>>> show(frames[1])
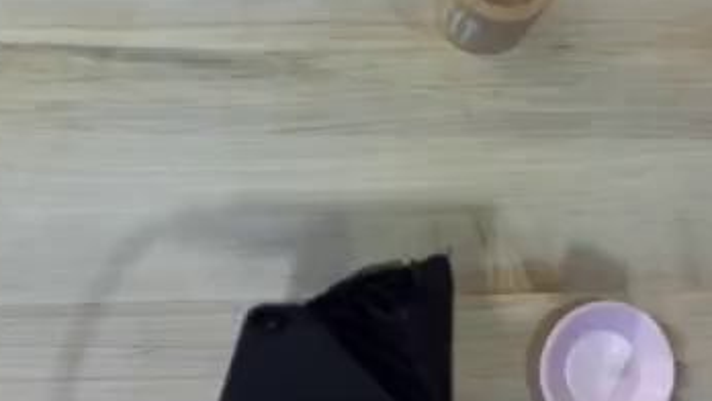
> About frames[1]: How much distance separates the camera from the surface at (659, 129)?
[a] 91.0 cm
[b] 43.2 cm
b
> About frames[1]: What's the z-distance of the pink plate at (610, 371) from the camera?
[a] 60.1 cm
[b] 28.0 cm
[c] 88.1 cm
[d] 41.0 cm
d
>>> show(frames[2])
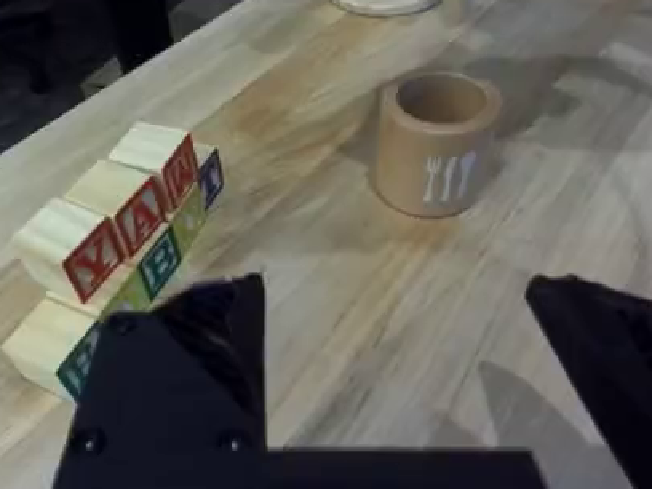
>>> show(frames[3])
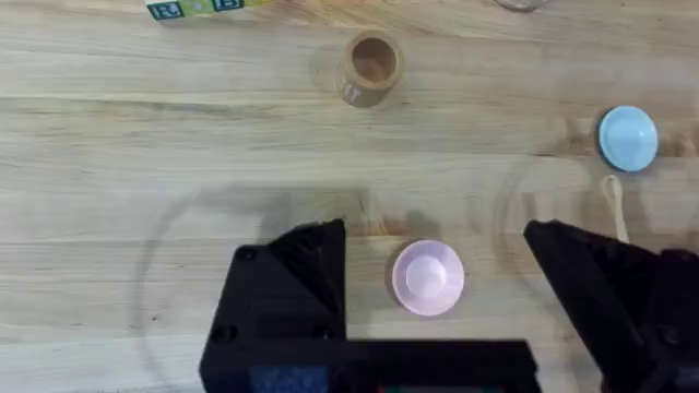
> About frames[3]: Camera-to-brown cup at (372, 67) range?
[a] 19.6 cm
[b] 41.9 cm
b
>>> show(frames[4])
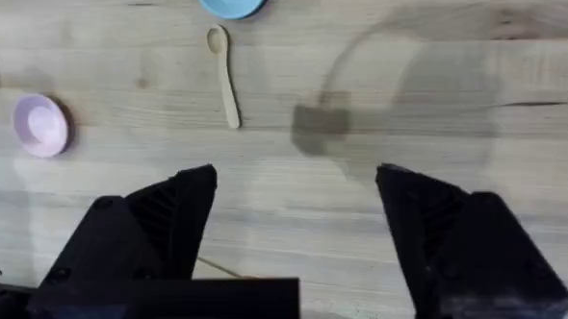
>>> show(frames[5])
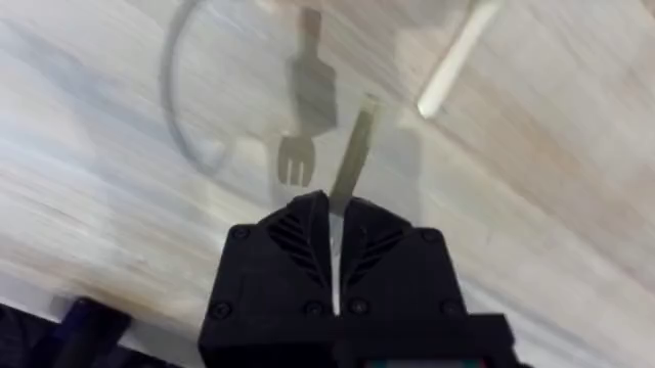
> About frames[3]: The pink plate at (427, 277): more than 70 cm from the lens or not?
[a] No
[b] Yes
a
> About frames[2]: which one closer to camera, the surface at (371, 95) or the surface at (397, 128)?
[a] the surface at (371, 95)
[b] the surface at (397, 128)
b
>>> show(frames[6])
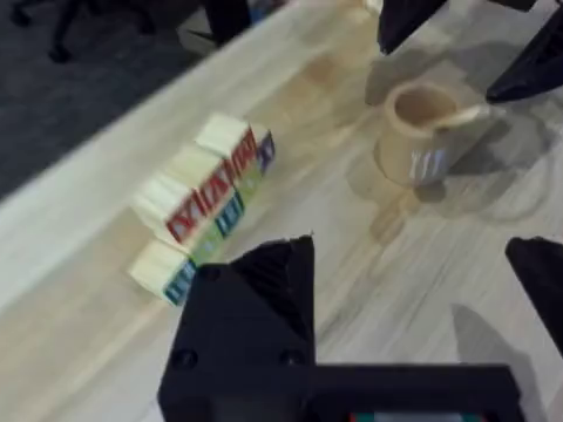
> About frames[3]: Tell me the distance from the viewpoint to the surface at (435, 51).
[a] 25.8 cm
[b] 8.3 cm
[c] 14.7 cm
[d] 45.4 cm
d
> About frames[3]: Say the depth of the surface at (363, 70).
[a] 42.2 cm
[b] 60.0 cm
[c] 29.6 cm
a
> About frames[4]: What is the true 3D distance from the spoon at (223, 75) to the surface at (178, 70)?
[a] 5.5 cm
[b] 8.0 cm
a
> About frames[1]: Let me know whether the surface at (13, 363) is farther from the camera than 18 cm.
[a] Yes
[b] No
a
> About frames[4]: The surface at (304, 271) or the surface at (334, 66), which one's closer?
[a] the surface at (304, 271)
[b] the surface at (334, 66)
b
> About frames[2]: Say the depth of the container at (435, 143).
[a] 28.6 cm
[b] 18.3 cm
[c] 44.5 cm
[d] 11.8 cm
a
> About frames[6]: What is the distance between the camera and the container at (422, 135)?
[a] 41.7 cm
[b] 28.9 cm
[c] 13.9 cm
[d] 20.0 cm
b
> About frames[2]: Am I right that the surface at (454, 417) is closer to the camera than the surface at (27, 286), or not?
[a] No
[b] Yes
b
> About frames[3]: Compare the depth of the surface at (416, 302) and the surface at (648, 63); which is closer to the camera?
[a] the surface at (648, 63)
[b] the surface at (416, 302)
b
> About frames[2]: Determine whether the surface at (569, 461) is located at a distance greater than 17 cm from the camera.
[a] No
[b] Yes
b
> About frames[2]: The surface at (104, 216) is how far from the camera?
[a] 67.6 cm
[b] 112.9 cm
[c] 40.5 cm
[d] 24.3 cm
d
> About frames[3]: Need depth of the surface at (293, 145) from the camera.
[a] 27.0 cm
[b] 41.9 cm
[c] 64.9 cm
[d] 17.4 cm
b
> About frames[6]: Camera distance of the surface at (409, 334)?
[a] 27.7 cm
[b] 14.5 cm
a
